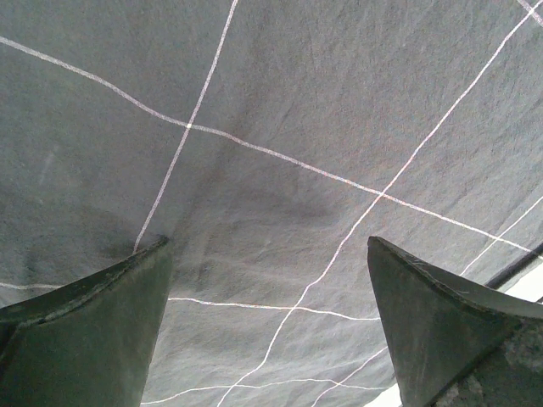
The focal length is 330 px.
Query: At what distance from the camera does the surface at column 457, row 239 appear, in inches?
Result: approximately 7.4 inches
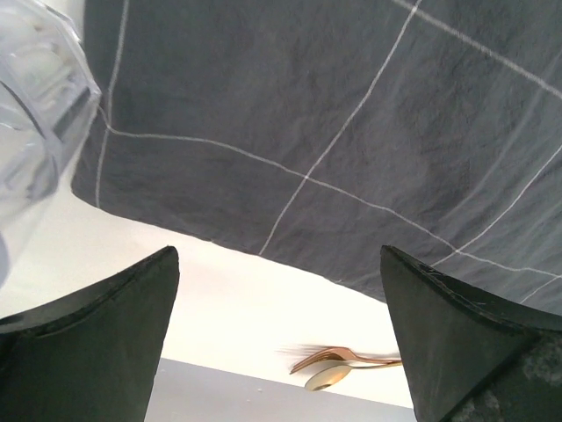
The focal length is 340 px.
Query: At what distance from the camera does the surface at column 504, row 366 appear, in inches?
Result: approximately 2.6 inches
